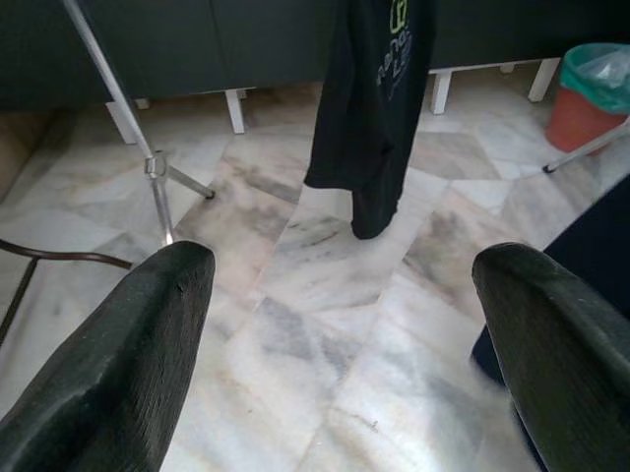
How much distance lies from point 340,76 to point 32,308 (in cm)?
89.0

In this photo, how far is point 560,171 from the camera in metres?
1.193

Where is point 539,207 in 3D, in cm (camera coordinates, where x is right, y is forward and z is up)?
(61.6, 109.9, 7.2)

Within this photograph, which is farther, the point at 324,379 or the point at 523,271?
the point at 324,379

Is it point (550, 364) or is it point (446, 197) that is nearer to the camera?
point (550, 364)

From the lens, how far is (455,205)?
1.111m

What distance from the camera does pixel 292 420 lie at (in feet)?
2.485

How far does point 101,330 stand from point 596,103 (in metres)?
1.360

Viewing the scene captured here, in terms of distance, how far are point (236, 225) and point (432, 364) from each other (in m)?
0.613

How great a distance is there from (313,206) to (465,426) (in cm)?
65.4

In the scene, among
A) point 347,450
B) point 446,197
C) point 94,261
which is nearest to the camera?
point 347,450

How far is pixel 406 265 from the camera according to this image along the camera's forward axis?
0.982 m

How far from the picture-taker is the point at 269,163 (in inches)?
50.44

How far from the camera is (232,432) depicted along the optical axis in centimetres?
74.7

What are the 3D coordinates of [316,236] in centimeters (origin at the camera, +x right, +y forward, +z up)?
(-0.6, 105.5, -0.7)

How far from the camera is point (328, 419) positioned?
2.483 ft

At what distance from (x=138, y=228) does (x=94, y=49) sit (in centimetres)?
53.5

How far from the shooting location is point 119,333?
0.061m

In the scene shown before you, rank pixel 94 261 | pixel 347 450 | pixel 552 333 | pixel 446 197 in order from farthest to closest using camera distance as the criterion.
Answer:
pixel 446 197
pixel 94 261
pixel 347 450
pixel 552 333

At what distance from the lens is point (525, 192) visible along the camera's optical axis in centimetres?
114.0

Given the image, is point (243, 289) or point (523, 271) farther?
point (243, 289)

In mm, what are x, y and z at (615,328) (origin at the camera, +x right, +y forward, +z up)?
(46, 62, -15)

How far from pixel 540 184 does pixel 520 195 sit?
0.089 metres
